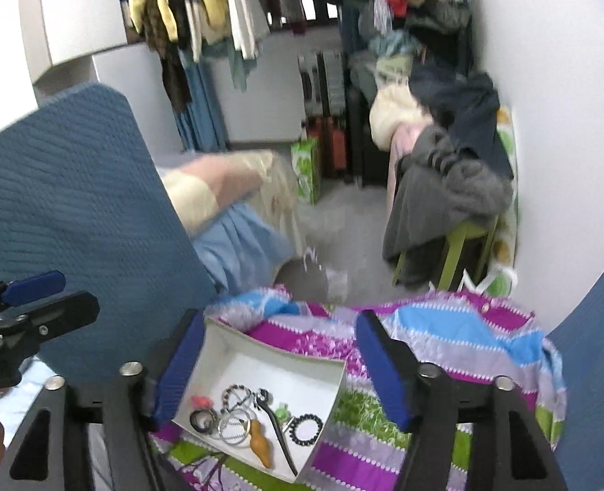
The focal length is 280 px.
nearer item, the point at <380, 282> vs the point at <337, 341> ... the point at <337, 341>
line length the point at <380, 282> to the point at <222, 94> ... 2.15 meters
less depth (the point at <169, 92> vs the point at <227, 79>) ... the point at <169, 92>
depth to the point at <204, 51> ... 1.49 meters
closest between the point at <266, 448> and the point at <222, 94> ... the point at <266, 448>
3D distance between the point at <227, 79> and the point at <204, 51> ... 0.66 meters
